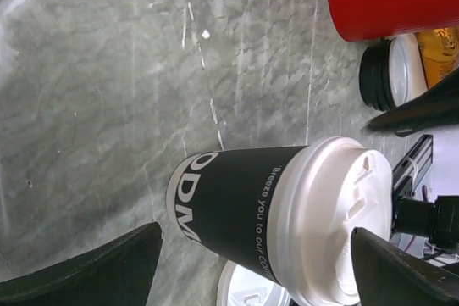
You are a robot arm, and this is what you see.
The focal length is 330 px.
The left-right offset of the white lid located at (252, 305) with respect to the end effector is 7 mm left.
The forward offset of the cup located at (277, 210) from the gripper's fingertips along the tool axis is 6 mm.
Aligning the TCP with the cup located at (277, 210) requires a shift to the right.
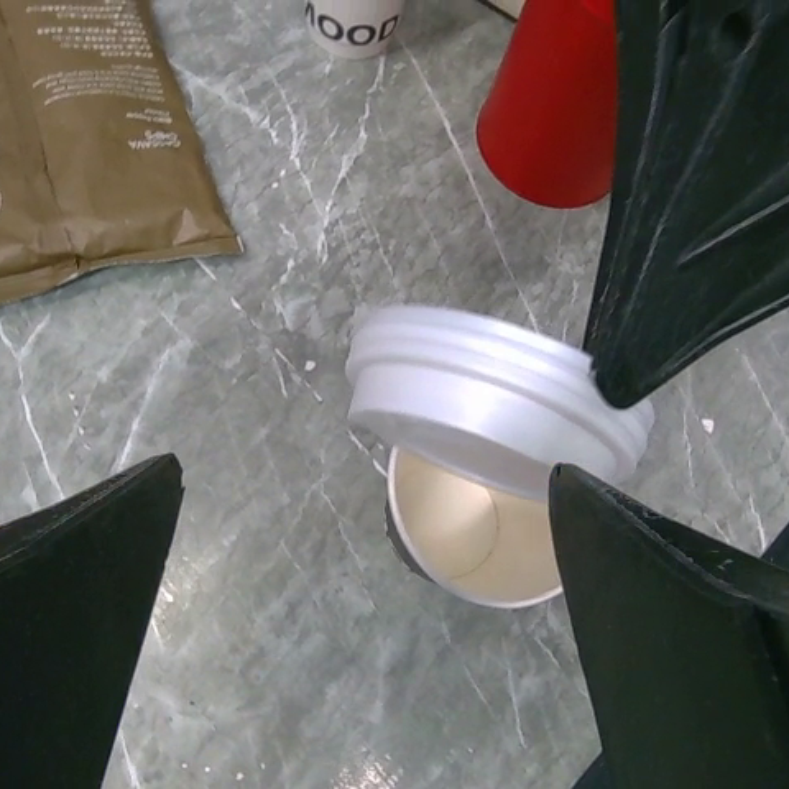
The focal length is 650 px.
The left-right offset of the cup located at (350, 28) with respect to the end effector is 23 mm left.
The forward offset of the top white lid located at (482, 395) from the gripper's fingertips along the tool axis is 19 mm.
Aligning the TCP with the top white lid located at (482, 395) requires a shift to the right.
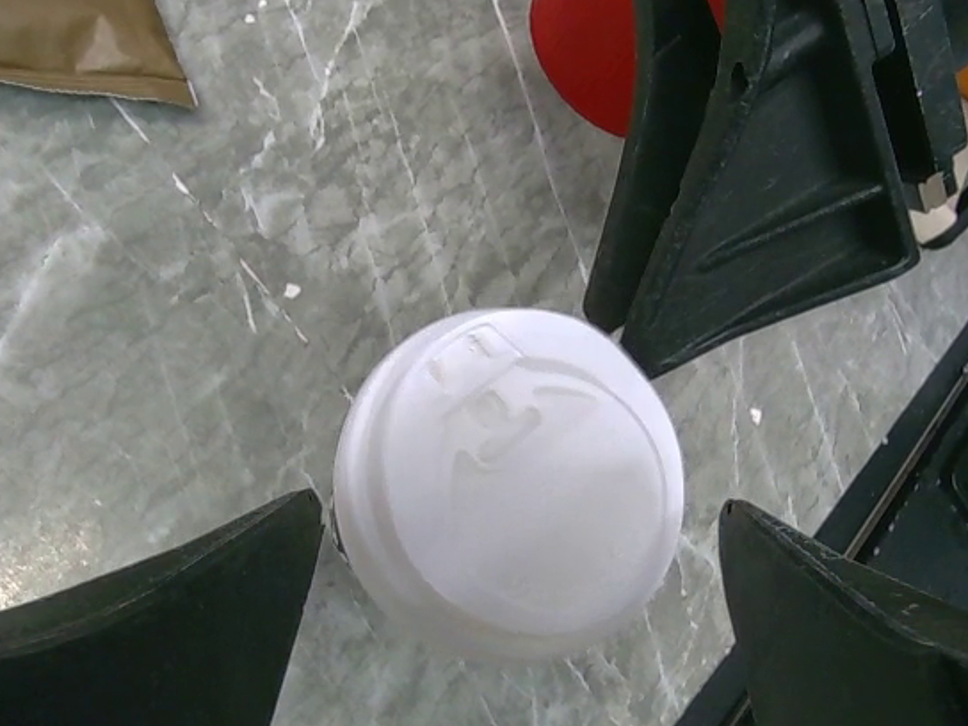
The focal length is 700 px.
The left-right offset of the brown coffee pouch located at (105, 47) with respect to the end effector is 154 mm left.
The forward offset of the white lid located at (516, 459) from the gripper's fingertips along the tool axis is 17 mm.
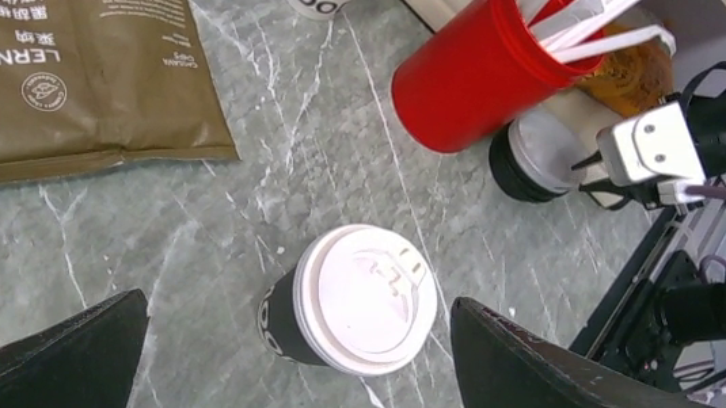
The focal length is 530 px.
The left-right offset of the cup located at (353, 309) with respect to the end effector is 25 mm right.
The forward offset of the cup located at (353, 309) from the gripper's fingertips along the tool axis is 80 mm.
